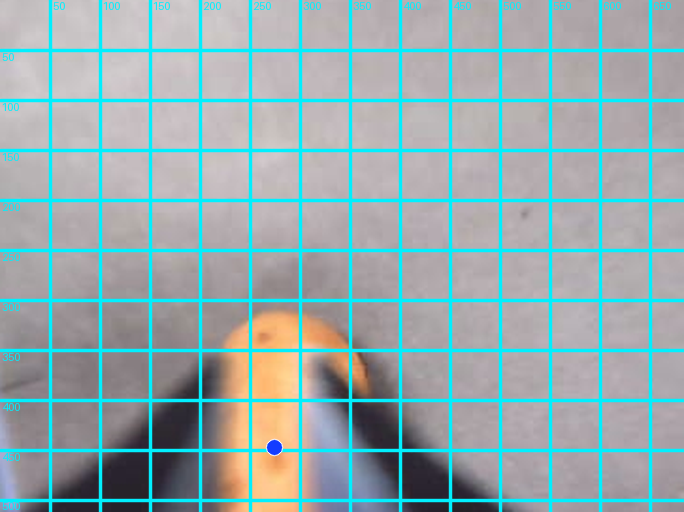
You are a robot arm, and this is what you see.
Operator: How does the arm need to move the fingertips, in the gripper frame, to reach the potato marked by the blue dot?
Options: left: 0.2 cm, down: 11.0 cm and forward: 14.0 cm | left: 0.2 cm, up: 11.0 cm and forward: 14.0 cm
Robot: left: 0.2 cm, down: 11.0 cm and forward: 14.0 cm
